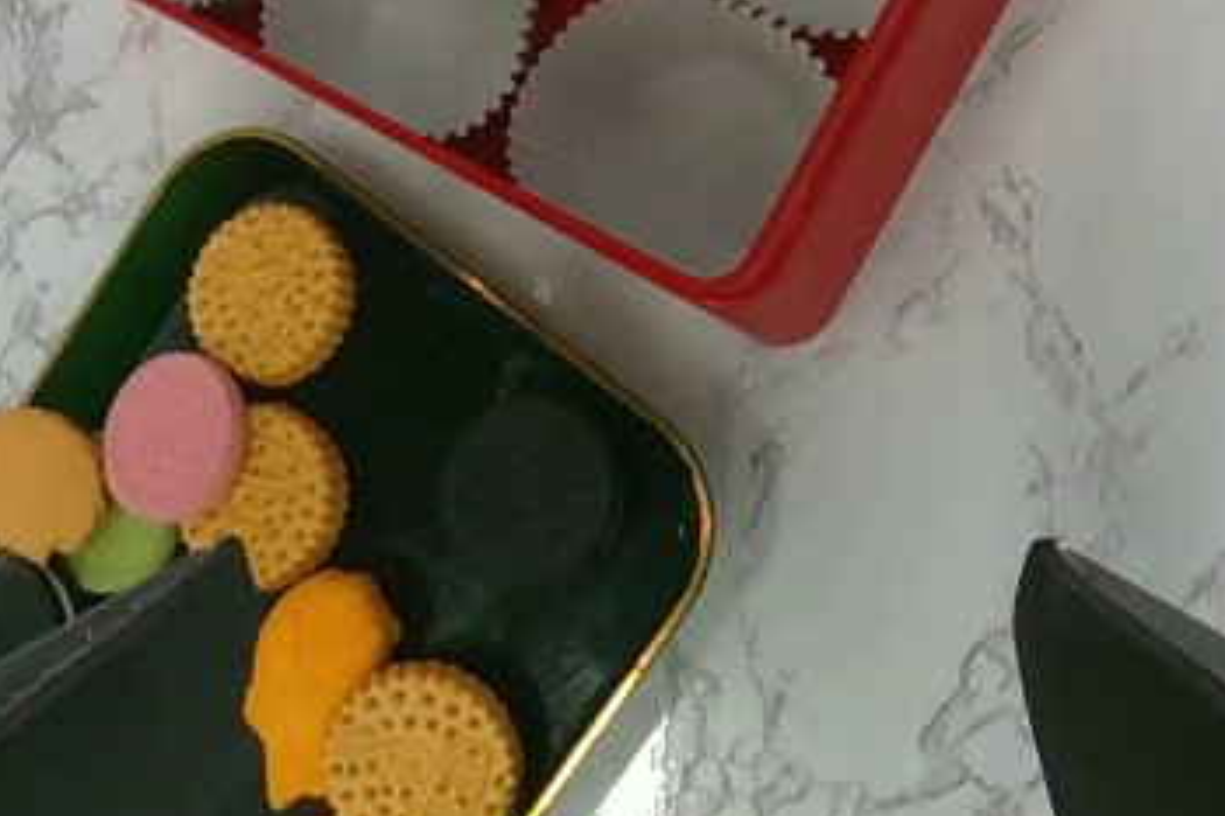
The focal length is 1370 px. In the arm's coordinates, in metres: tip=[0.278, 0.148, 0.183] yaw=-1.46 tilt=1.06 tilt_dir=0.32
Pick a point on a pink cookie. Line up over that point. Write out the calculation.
Pink cookie: pixel (173, 439)
Going straight down, the gripper lands at: (895, 596)
Error right in the picture ≈ -0.178 m
Error up in the picture ≈ 0.041 m
Picture right, in the arm's axes = (cos(yaw), sin(yaw)) = (cos(-1.46), sin(-1.46)) = (0.111, -0.994)
Picture up, in the arm's axes = (-sin(yaw), cos(yaw)) = (0.994, 0.111)
Move = error right × picture right + error up × picture up = -0.178 × (0.111, -0.994) + 0.041 × (0.994, 0.111) = (0.021, 0.181) m
New position = tip + move = (0.278, 0.148) + (0.021, 0.181) = (0.299, 0.329) m
Distance to move = √(0.021² + 0.181²) = 0.182 m
Lined up already (within 0.02 m)? 0.182 ≥ 0.02, so no
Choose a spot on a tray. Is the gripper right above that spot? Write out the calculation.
Tray: pixel (435, 351)
Going straight down, the gripper lands at: (895, 596)
Error right in the picture ≈ -0.113 m
Error up in the picture ≈ 0.062 m
Picture right, in the arm's axes = (cos(yaw), sin(yaw)) = (cos(-1.46), sin(-1.46)) = (0.111, -0.994)
Picture up, in the arm's axes = (-sin(yaw), cos(yaw)) = (0.994, 0.111)
Move = error right × picture right + error up × picture up = -0.113 × (0.111, -0.994) + 0.062 × (0.994, 0.111) = (0.049, 0.119) m
New position = tip + move = (0.278, 0.148) + (0.049, 0.119) = (0.327, 0.267) m
Distance to move = √(0.049² + 0.119²) = 0.129 m
Lined up (within 0.02 m)? 0.129 ≥ 0.02, so no
